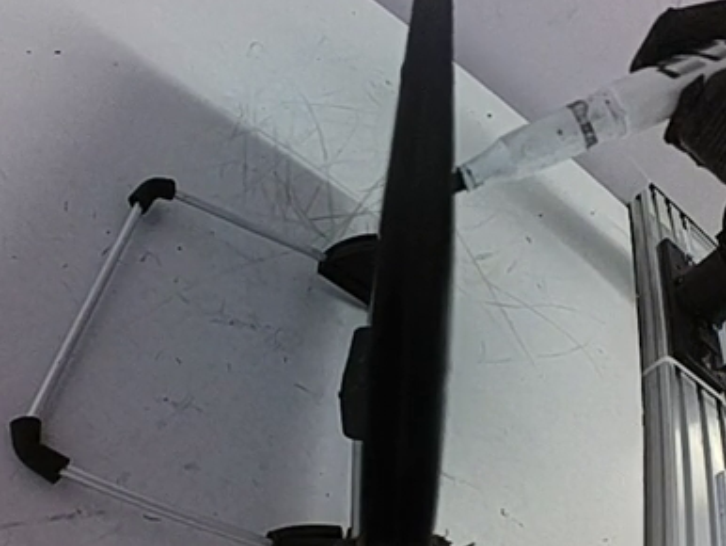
How far off is the surface at 659,452 from whoever took this picture?
Options: 0.41 m | 2.02 m | 1.19 m | 0.70 m
-> 0.41 m
Measure the straight-line distance from the surface at 226,445 to the surface at 583,411.
Options: 0.25 m | 0.39 m | 0.10 m | 0.16 m
-> 0.25 m
distance from the surface at 78,198 to the surface at 659,452?
Options: 0.40 m | 0.26 m
-> 0.40 m
Quick one: depth of the surface at 121,76?
Options: 0.35 m | 0.25 m
-> 0.35 m
Judging by depth only, is the surface at 583,411 nearer to the viewer than the surface at 63,89?
Options: Yes | No
-> No
